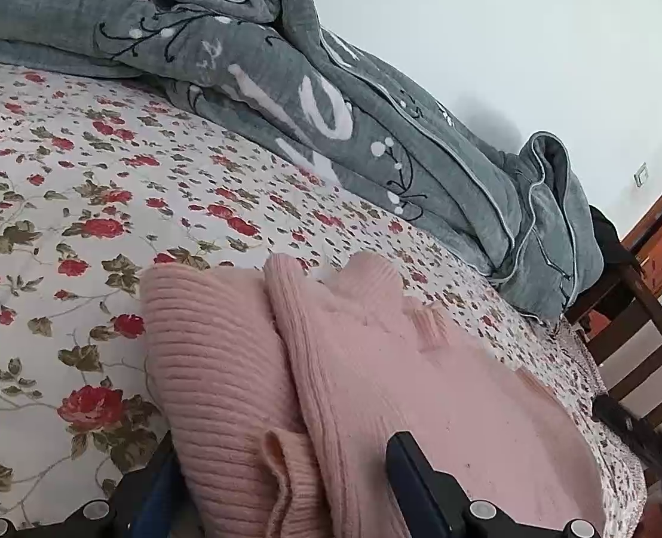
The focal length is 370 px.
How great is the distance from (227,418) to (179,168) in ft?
0.80

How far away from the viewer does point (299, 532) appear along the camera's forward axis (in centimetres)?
7.3

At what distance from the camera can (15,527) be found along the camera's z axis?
0.05m

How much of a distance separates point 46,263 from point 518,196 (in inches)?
29.42

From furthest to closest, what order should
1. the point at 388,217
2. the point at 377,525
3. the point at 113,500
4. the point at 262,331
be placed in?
the point at 388,217, the point at 262,331, the point at 377,525, the point at 113,500

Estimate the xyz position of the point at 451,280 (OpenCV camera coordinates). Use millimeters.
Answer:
(166, 11, 487)

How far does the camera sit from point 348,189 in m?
0.49

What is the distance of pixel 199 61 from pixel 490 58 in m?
0.75

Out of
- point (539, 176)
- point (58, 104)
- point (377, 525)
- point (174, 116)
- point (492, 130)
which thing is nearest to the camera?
point (377, 525)

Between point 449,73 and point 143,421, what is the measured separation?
928mm

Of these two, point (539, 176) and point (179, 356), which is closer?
point (179, 356)

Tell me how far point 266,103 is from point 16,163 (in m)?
0.30

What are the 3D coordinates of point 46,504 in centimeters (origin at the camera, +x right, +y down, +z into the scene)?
(-7.8, 6.1, 6.2)

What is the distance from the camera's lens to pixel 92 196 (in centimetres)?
18.1

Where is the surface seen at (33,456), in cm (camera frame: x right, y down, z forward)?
(-8.6, 5.0, 7.0)

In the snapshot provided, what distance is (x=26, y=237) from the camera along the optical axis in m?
0.13

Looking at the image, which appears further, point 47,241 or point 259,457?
point 47,241

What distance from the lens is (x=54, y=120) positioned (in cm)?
22.0

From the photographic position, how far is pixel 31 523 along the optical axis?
5.5cm

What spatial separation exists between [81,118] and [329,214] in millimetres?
268

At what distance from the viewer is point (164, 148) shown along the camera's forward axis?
0.29 metres

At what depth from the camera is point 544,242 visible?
0.65 meters
